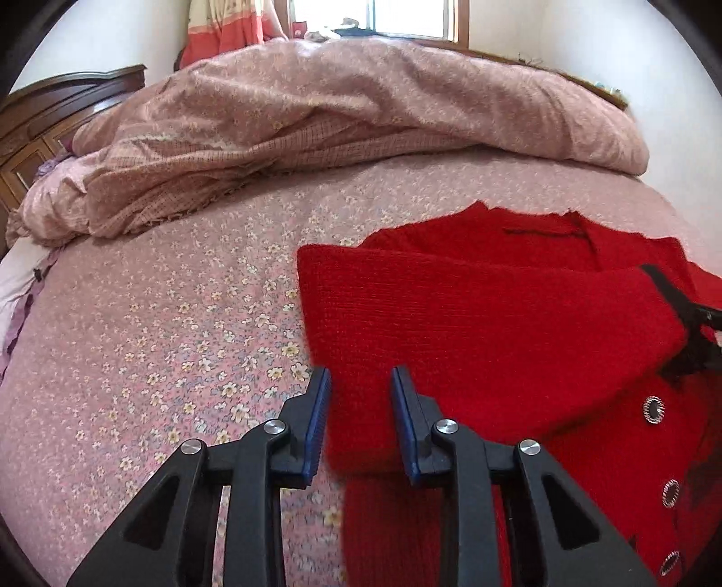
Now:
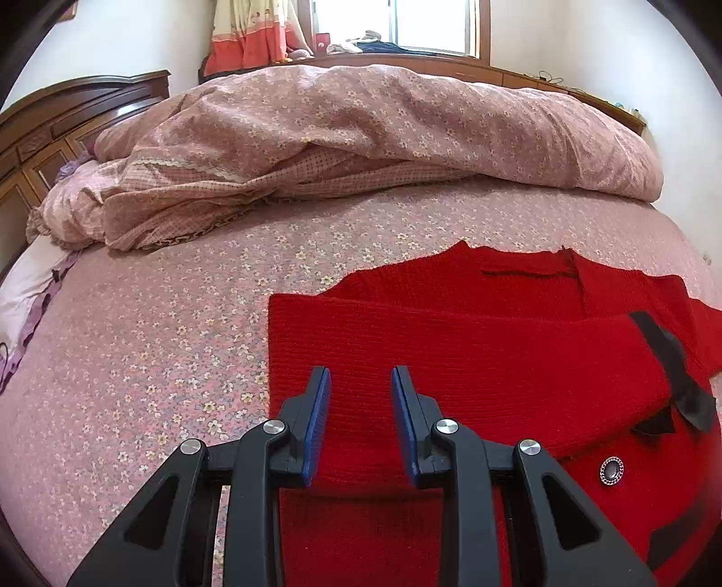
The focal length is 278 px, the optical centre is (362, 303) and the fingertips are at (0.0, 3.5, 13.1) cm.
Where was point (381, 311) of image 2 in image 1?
[422, 263]
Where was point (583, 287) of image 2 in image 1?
[593, 246]
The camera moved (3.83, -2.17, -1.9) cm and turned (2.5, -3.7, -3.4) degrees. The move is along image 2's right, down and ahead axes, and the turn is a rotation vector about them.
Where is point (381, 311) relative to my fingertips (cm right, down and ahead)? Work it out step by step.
In image 1: (422, 263)
Lens distortion: small
Without the rotation = (422, 263) rotated by (-2.5, 3.7, 3.4) degrees = (443, 279)
Disparity in x = 443 - 381 = 62 px
Pixels from centre = 443 - 362 = 81 px
Depth = (focal length * move right - pixels from centre * move ahead) / disparity = (278 * 3.83 - 81 * (-1.9)) / 62 = (1064.74 - (-153.9)) / 62 = 1218.64 / 62 = 19.7 cm
Right of the camera = (x - centre x) * depth / focal length = (381 - 362) * 19.7 / 278 = 1.3 cm
Down from the camera = (y - centre y) * depth / focal length = (311 - 303) * 19.7 / 278 = 0.6 cm
Offset = (right, down, depth) - fingertips = (1.3, 0.6, 19.7) - (0.0, 3.5, 13.1) = (1.3, -2.9, 6.6) cm
Is that point where the fingertips would close? no
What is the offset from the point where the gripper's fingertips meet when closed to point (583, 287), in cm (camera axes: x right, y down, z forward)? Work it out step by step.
In image 1: (593, 246)
Lens distortion: too large to triangulate
Depth by eye ~ 22.5 cm
Right of the camera ~ 23.4 cm
Down from the camera ~ -1.7 cm
Offset = (right, down, depth) - fingertips = (23.4, -1.7, 22.5) - (0.0, 3.5, 13.1) = (23.4, -5.2, 9.4) cm
Is that point where the fingertips would close? no
